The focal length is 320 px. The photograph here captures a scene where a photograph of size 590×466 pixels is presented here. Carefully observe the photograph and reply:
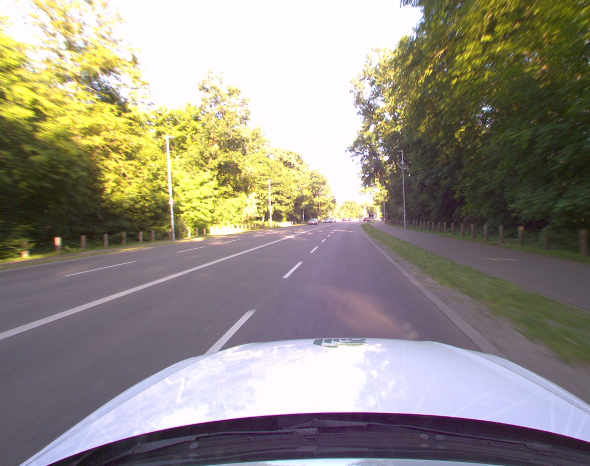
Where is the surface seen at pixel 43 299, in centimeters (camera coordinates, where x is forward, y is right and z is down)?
(702, -476, 124)

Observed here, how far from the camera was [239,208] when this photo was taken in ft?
153

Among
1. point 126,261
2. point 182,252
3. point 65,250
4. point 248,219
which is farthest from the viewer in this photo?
point 248,219

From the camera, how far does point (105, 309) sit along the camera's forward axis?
6.12 metres

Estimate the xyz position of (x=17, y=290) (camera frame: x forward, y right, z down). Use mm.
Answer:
(8091, -6025, 1228)

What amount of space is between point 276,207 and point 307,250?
154ft

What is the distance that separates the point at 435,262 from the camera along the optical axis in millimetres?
9659

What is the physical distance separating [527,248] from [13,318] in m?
14.4

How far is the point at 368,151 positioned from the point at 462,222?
48628mm

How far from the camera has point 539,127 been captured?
796 centimetres

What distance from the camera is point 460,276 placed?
745cm

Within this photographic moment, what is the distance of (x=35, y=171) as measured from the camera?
1407cm

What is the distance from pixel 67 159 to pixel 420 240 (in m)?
18.0

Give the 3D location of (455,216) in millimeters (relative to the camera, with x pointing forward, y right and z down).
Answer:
(25227, 13280, -1327)

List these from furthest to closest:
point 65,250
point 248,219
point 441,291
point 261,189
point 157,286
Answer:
point 261,189
point 248,219
point 65,250
point 157,286
point 441,291

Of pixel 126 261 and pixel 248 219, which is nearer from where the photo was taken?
pixel 126 261

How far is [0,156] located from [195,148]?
29402 millimetres

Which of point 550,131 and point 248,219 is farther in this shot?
point 248,219

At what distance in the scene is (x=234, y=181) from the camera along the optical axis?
58.1 metres

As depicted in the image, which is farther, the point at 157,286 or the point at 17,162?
the point at 17,162

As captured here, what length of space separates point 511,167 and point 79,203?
23.2 m

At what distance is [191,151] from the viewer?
49576 mm

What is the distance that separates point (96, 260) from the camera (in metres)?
13.9
